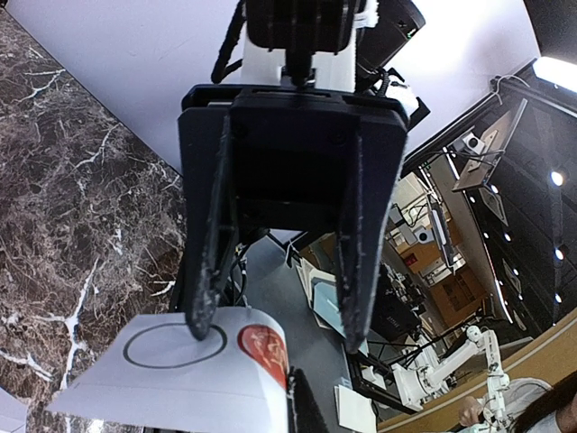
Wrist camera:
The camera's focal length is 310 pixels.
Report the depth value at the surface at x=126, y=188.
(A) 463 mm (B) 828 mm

A

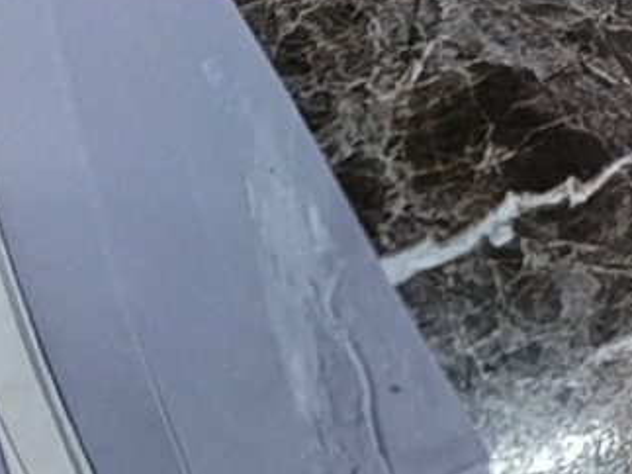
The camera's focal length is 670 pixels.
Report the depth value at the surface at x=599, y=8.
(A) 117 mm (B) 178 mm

A

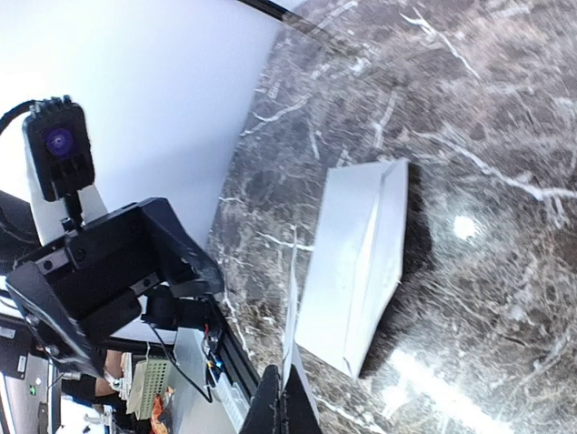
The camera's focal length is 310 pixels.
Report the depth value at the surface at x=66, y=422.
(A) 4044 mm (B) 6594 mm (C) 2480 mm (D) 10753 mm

C

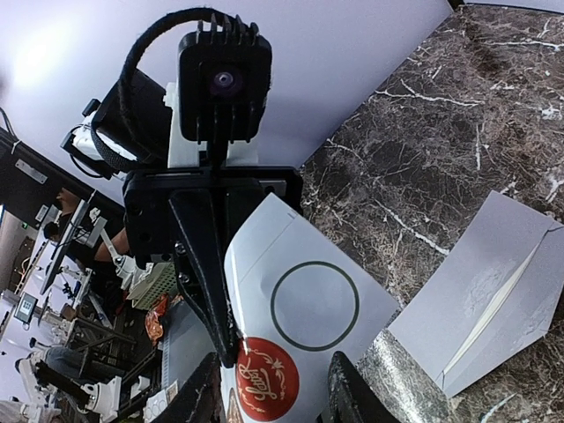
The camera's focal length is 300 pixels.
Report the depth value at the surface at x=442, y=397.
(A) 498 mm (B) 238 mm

B

